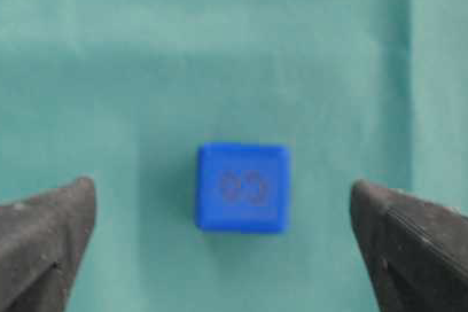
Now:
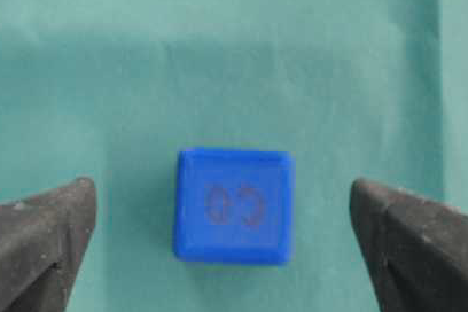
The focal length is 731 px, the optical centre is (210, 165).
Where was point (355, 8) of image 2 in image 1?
[341, 25]
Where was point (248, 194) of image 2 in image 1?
[253, 179]
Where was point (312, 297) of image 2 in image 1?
[305, 261]
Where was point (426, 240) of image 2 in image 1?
on the gripper
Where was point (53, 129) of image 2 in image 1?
[95, 125]
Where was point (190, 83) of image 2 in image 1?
[207, 87]
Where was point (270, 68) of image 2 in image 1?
[271, 75]
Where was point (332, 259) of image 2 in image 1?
[321, 231]
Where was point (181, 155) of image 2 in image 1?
[201, 148]
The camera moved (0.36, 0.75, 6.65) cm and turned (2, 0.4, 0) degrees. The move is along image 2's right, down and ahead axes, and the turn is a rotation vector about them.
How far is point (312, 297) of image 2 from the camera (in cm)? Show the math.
In image 1: (305, 261)
Lens distortion: small
Without the rotation = (305, 261) rotated by (-2, -0.4, 0) degrees = (300, 287)
Disparity in x = 300 − 312 = -12 px
Pixels from centre = 300 − 210 = 90 px
Depth = (focal length × move right − pixels from centre × move ahead) ÷ disparity = (731 × 0.36 − 90 × 6.65) ÷ (-12) = (263.16 − 598.5) ÷ (-12) = -335.34 ÷ (-12) = 27.9 cm
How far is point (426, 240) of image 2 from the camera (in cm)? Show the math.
In image 1: it moves with the camera, so can't triangulate
Estimated depth ≈ 12.1 cm
